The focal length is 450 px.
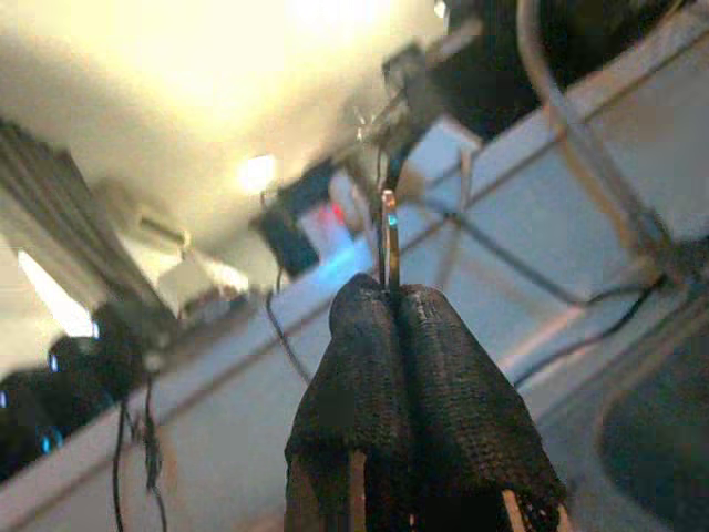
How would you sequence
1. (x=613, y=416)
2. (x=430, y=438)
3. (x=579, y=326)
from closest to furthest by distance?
1. (x=430, y=438)
2. (x=613, y=416)
3. (x=579, y=326)

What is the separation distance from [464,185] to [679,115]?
0.884 feet

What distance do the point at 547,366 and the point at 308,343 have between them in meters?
0.248

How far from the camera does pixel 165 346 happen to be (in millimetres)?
415

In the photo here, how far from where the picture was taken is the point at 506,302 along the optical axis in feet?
1.572

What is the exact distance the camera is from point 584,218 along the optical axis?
484 mm

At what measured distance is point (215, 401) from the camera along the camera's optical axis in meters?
0.445

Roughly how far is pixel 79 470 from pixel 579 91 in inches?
25.55

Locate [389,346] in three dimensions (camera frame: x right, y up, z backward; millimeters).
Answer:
(5, -13, -73)

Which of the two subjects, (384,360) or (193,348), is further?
(193,348)

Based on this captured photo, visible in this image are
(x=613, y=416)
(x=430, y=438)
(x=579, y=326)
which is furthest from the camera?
(x=579, y=326)

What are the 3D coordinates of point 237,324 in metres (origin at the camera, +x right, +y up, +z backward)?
(-0.121, -0.057, -0.447)

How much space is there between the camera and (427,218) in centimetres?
47.1

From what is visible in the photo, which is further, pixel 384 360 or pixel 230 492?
pixel 230 492

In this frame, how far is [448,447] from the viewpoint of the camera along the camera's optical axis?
0.058 m

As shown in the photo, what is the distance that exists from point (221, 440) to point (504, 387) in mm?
436

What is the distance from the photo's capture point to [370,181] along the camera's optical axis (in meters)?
0.489

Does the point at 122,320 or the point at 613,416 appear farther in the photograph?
the point at 122,320

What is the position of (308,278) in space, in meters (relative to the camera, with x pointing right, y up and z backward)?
(-0.051, -0.012, -0.456)

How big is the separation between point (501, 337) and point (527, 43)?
295 mm

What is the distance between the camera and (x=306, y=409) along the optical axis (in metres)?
0.063

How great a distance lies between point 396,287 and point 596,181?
1.567ft

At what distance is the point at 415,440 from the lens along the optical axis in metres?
0.061
